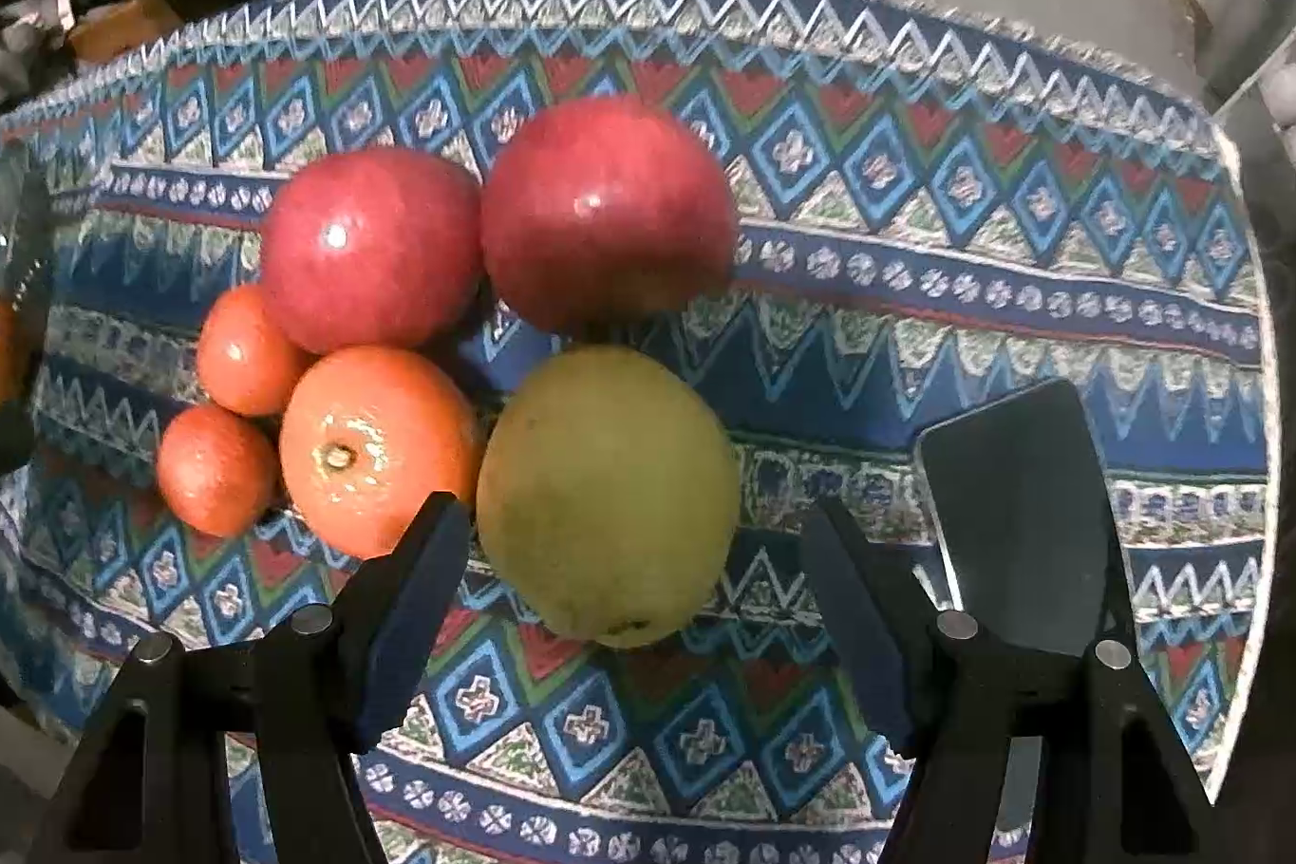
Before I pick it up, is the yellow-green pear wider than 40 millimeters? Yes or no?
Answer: yes
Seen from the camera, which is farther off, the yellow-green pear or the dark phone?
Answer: the dark phone
